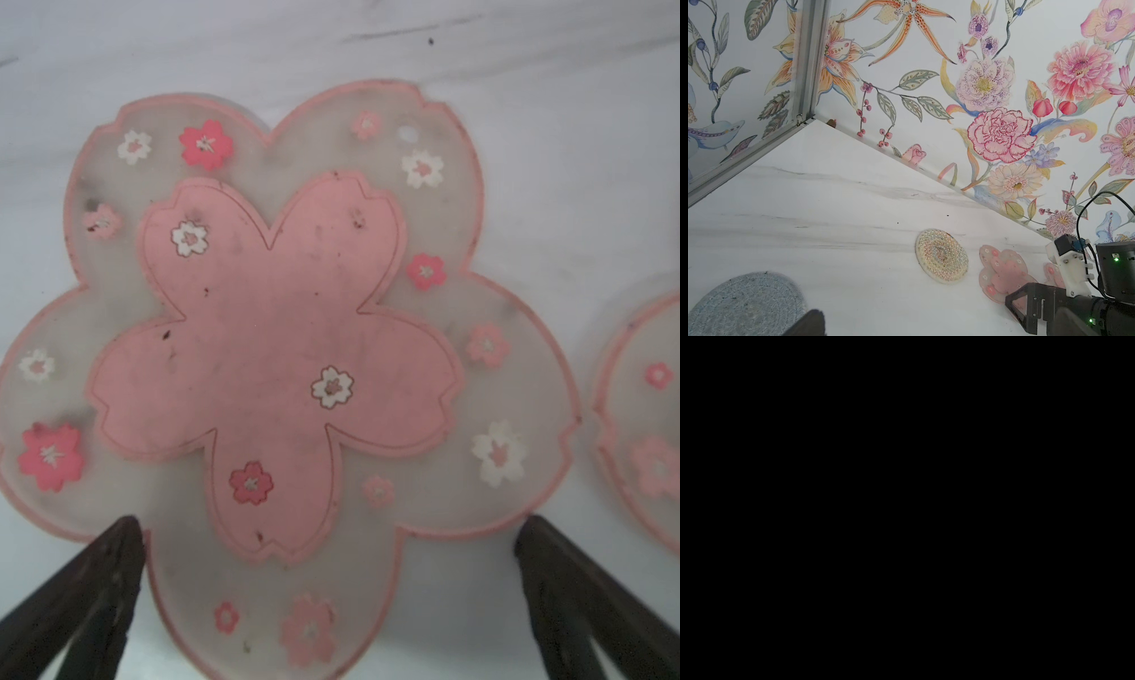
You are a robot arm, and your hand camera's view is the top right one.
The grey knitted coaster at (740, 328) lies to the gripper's left.
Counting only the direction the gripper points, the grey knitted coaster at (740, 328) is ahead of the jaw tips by 9.9 cm.
